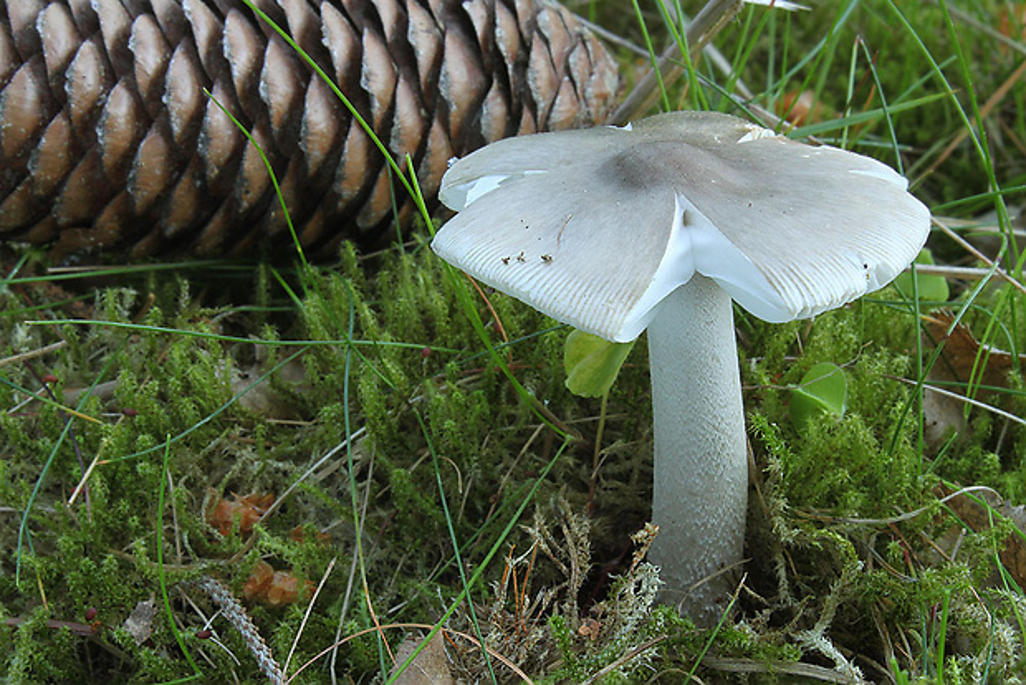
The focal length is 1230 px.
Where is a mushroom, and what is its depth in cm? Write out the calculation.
Location: (680, 282)
Edge pixels: (616, 128), (730, 589)
Apparent size = sqrt((730 - 616)**2 + (589 - 128)**2) = 475 px
Physical size ~ 5.0 cm
Depth = focal length * physical size / apparent size = 1230 * 5.0 / 475 = 12.9 cm
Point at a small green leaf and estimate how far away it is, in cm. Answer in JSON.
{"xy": [593, 363], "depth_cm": 14.9}
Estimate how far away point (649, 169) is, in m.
0.129
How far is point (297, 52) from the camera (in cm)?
17.8
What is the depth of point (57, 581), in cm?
15.5
